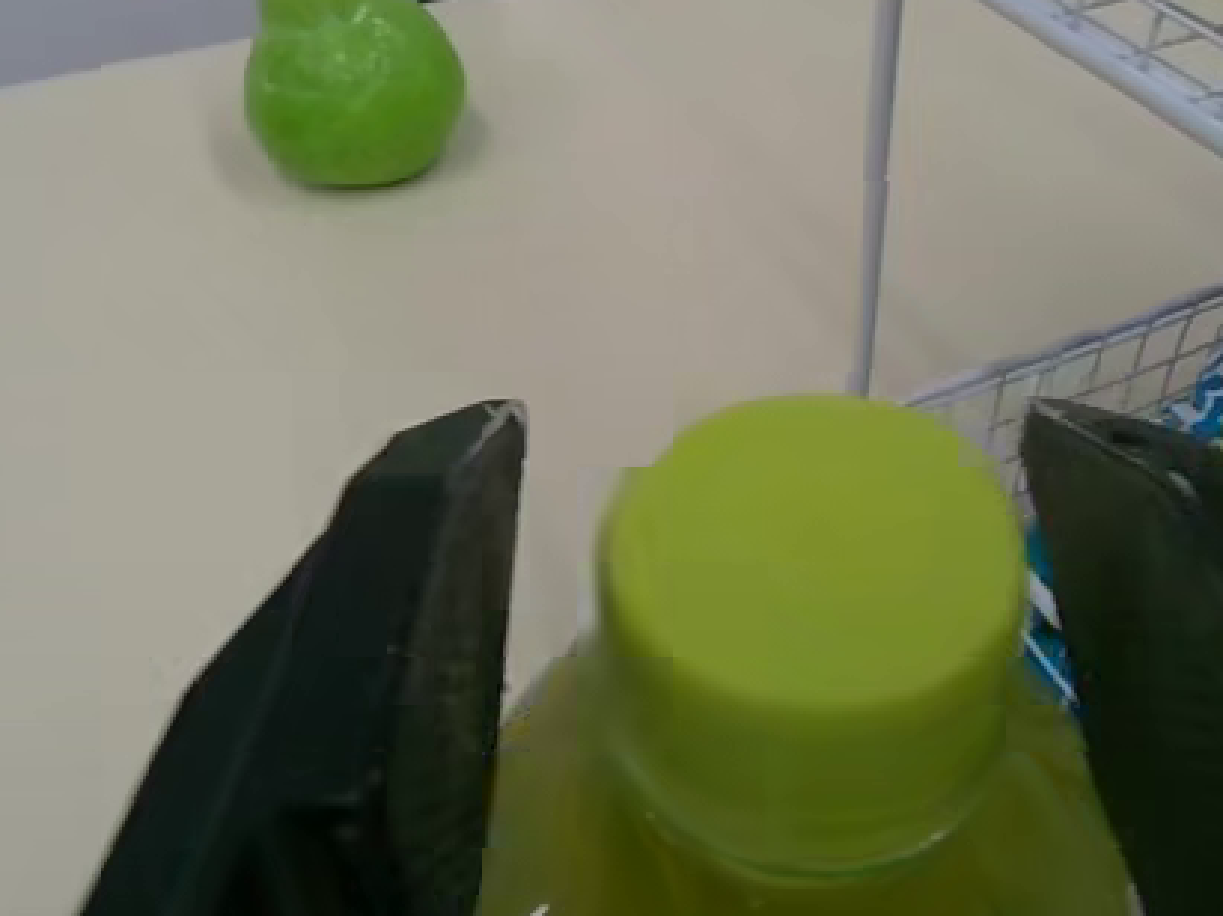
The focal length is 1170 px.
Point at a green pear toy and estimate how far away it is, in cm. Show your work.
Pixel: (352, 84)
Edges: (251, 53), (453, 53)
Span in the image = 453 − 251 = 202 px
Actual span ≈ 6.7 cm
Depth = focal length × actual span / span in the image = 1170 × 6.7 / 202 = 38.8 cm
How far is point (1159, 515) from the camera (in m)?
0.083
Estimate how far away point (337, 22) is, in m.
0.383
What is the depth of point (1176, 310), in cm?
25.3
